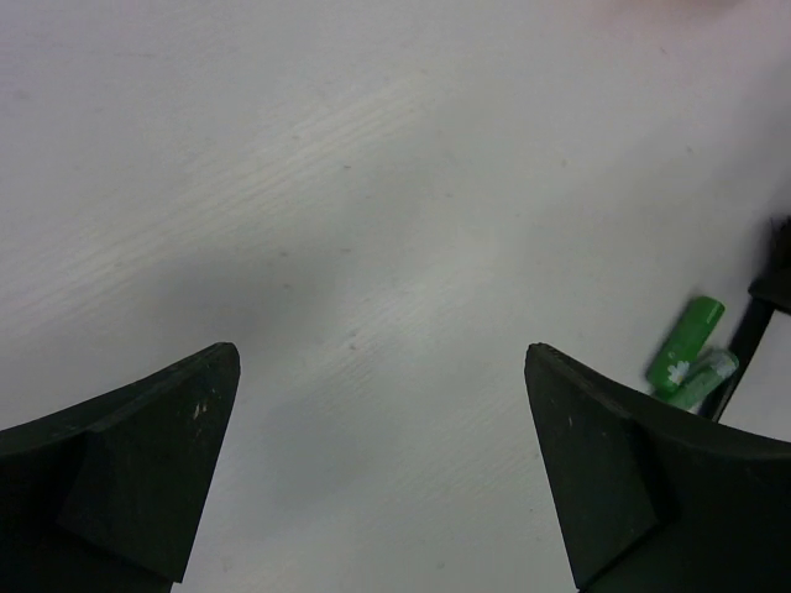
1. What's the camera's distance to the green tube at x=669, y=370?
Roughly 30.7 cm
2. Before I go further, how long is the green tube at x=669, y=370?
Roughly 7.0 cm
